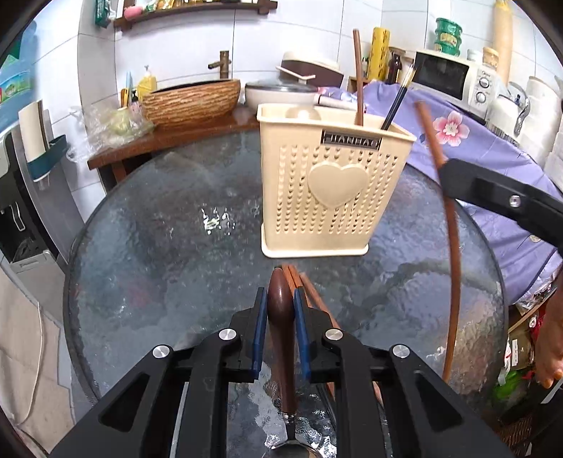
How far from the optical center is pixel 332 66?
0.809 metres

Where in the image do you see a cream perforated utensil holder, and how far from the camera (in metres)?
(328, 185), 0.189 metres

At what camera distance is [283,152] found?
0.543ft

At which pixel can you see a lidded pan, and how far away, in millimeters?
(279, 92), 635 millimeters

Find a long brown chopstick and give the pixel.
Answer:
[452, 246]

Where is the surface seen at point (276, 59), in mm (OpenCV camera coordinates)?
(-25, -874, 889)

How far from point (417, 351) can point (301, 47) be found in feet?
4.251

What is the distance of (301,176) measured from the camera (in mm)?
182

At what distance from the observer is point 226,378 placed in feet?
0.207

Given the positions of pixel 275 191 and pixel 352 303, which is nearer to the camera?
pixel 275 191

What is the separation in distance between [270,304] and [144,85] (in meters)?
1.085

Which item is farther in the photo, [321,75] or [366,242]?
[321,75]

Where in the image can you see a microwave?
[450, 76]

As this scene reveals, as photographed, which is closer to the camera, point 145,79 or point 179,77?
point 145,79

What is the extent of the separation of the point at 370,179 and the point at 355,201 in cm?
2.8

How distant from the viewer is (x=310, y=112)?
203 mm

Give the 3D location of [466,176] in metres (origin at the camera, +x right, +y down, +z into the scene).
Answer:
(0.082, -0.024, 0.070)

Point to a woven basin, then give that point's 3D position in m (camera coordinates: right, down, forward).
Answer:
(191, 100), at (-0.282, -0.405, 0.564)

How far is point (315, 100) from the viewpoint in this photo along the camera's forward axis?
701 millimetres

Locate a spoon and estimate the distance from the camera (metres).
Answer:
(280, 328), 0.108 metres

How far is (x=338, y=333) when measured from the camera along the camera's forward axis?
0.251ft

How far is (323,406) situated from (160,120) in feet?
2.721

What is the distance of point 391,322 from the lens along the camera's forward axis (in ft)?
0.640
